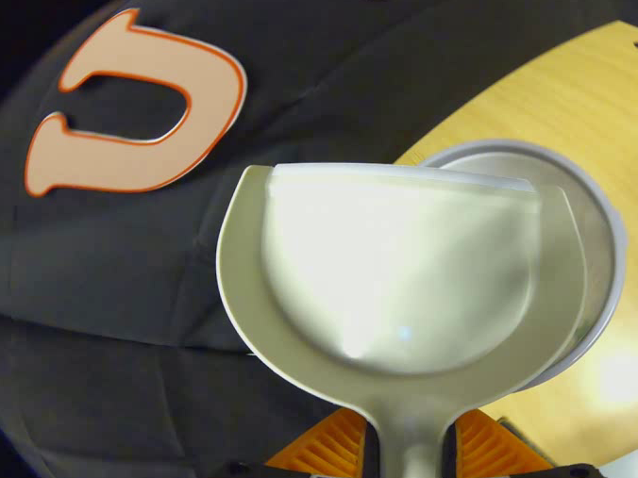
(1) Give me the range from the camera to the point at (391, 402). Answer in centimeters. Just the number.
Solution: 11.1
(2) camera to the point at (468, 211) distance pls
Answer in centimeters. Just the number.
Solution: 15.0
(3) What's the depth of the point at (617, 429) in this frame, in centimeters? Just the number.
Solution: 19.1
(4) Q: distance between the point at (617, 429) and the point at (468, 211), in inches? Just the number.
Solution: 19.6
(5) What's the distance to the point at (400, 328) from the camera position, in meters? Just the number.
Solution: 0.145
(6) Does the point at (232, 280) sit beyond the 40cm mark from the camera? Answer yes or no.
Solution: no
